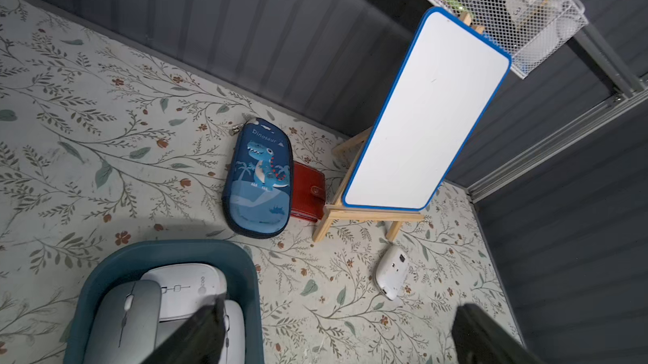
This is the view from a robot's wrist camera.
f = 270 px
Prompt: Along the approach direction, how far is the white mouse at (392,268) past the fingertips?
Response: about 30.7cm

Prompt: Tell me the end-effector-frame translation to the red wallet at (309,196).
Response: left 4.7cm, down 19.0cm and forward 36.4cm

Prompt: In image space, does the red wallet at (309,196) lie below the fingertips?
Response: no

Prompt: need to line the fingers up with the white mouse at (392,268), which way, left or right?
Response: right

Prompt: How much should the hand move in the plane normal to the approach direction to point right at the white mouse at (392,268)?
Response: right 10.9cm and down 30.1cm

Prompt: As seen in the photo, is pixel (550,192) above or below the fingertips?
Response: above

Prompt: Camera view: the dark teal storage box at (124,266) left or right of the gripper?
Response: left

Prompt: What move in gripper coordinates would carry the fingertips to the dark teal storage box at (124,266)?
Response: left 22.7cm, down 13.6cm and forward 15.2cm

